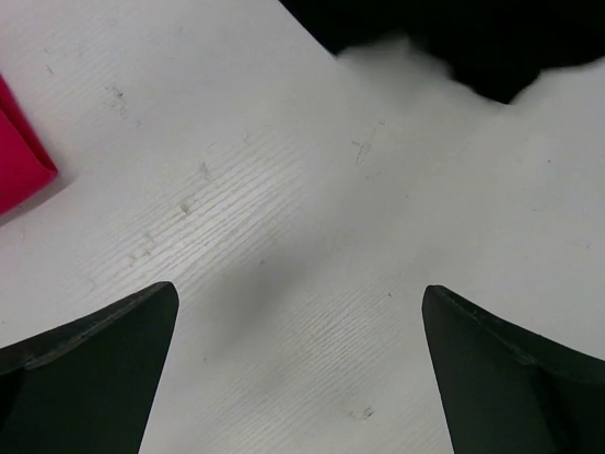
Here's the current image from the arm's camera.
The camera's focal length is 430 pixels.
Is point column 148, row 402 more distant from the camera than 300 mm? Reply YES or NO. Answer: NO
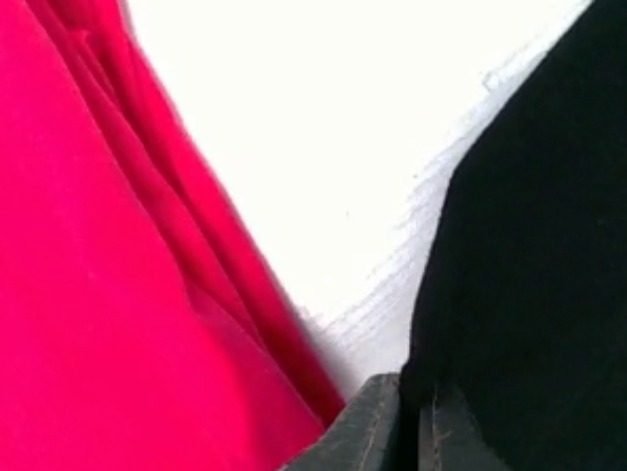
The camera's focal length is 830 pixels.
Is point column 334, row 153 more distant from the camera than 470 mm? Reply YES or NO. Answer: NO
